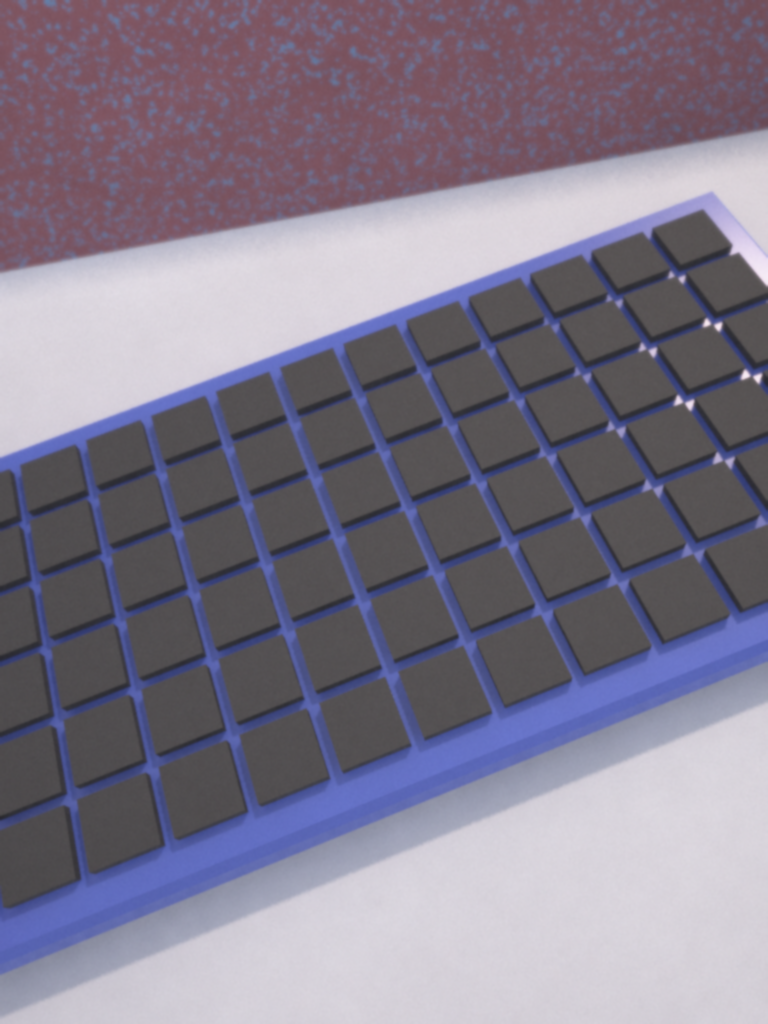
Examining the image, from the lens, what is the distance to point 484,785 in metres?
0.195

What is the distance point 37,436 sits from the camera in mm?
261

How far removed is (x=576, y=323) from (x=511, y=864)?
0.138m

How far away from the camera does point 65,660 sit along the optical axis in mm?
205

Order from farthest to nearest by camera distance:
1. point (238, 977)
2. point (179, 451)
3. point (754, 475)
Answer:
1. point (179, 451)
2. point (754, 475)
3. point (238, 977)

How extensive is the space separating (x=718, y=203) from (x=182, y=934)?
0.240m

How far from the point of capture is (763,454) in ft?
0.677

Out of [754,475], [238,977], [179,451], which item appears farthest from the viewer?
[179,451]

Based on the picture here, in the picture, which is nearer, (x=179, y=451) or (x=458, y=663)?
(x=458, y=663)

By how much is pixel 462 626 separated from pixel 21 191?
337mm

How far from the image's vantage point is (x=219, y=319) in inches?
10.79

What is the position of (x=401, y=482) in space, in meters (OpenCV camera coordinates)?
(0.004, -0.008, 0.220)

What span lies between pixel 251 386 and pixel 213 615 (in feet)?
0.222

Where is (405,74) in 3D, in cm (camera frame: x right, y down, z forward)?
(1.0, -19.4, 37.9)

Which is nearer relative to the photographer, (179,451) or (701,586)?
(701,586)

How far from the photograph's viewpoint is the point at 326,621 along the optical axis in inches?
7.91

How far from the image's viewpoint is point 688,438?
8.32 inches

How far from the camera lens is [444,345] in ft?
0.772

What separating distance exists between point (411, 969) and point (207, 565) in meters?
0.102

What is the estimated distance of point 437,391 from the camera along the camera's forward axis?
0.232 m

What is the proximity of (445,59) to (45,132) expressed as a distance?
0.594 ft

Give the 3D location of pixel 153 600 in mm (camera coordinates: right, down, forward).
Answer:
(-57, 22, 212)
